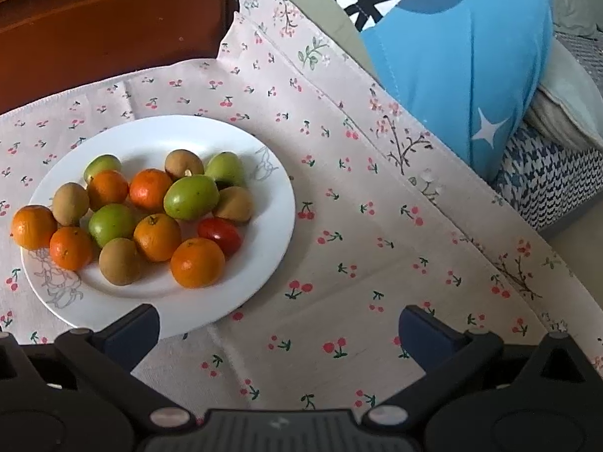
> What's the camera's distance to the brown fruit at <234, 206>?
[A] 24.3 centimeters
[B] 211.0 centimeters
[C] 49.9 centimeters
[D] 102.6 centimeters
[A] 24.3 centimeters
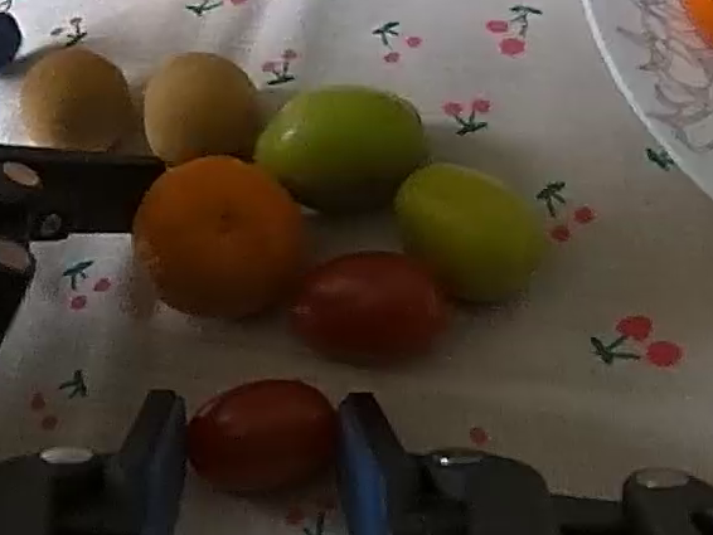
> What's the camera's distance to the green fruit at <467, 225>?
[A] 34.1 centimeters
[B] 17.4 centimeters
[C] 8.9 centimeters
[B] 17.4 centimeters
